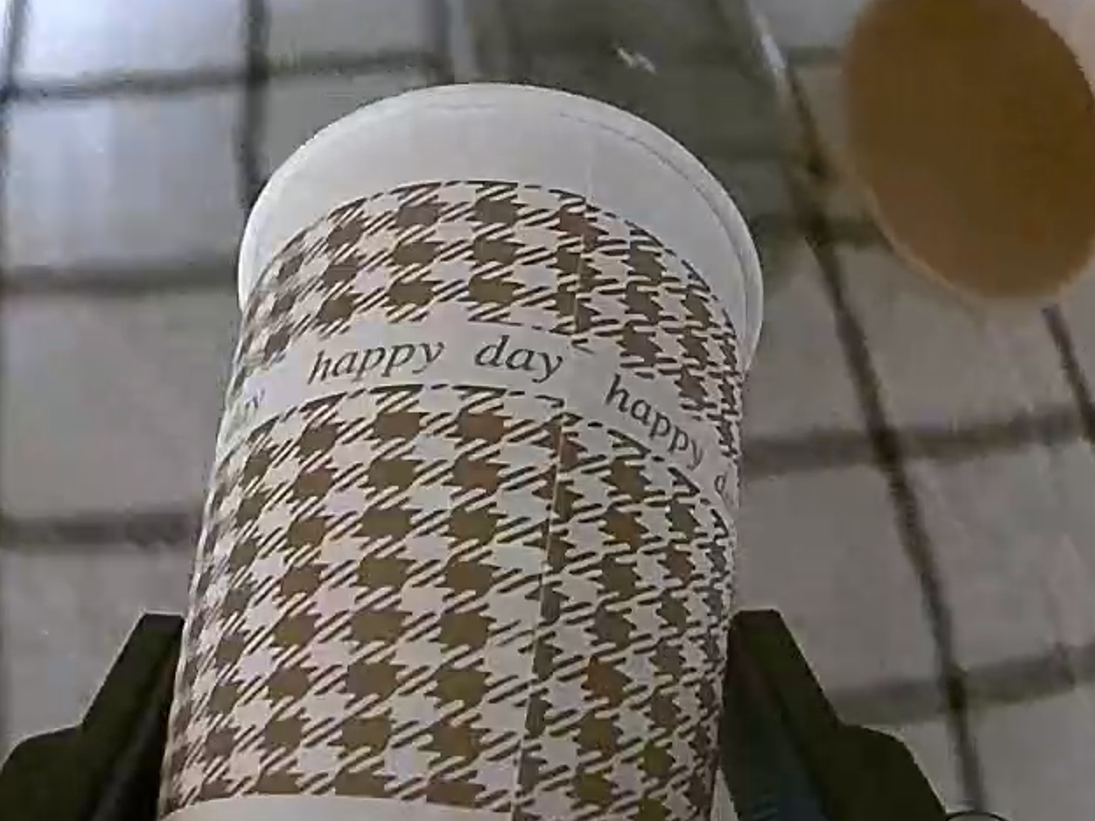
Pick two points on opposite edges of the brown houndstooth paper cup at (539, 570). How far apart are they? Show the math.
Real span ≈ 5.0 cm
Opposite edges: (204, 530), (731, 594)
Span in the image = √((731 - 204)² + (594 - 530)²) = 531 px
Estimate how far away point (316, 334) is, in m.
0.102
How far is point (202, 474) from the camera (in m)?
0.200
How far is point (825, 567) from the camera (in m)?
0.197
